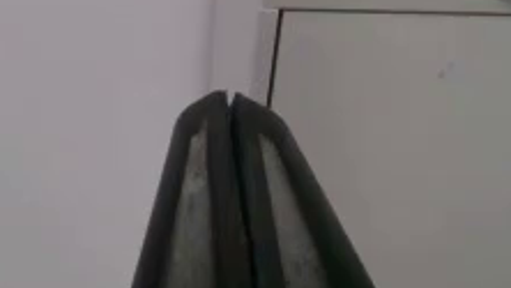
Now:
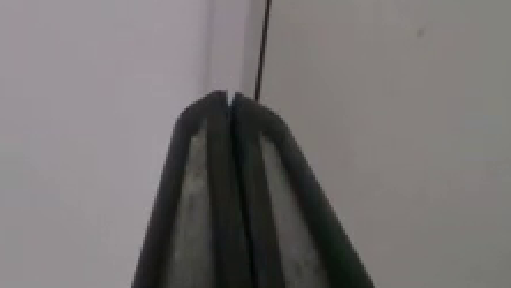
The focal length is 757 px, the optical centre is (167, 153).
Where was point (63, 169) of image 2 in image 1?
[57, 195]
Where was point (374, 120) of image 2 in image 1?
[389, 167]
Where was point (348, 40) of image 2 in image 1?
[363, 84]
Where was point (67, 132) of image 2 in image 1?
[62, 157]
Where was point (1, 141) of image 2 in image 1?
out of view
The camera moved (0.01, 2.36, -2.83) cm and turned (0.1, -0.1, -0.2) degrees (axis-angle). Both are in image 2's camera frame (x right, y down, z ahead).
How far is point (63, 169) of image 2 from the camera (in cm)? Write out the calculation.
In image 1: (57, 195)
Lens distortion: small
Corrected for the turn = (57, 195) rotated by (-0.1, 0.1, 0.2) degrees = (58, 196)
Shift in y = 196 - 169 = 27 px
Pixels from centre = 196 - 153 = 43 px
Depth = (focal length · move down - pixels from centre · move ahead) / shift = (757 · 2.36 - 43 · (-2.83)) / 27 = (1786.52 - (-121.69)) / 27 = 1908.21 / 27 = 70.7 cm
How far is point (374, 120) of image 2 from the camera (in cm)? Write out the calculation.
In image 1: (389, 167)
Lens distortion: small
Corrected for the turn = (389, 167) rotated by (-0.1, 0.1, 0.2) degrees = (390, 169)
Shift in y = 169 - 120 = 49 px
Pixels from centre = 169 - 153 = 16 px
Depth = (focal length · move down - pixels from centre · move ahead) / shift = (757 · 2.36 - 16 · (-2.83)) / 49 = (1786.52 - (-45.28)) / 49 = 1831.8 / 49 = 37.4 cm
